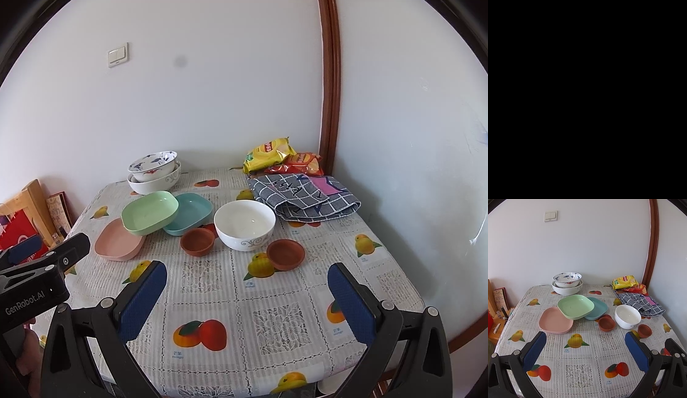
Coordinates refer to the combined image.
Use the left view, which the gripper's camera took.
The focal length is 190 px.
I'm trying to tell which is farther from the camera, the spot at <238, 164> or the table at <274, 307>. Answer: spot at <238, 164>
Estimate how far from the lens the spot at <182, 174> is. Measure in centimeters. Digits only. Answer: 70.9
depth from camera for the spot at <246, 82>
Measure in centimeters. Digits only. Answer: 60.6
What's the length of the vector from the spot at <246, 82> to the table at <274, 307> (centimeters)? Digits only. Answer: 69.3
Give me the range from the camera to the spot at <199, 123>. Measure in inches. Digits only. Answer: 25.8
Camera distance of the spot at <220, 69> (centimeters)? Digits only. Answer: 56.7
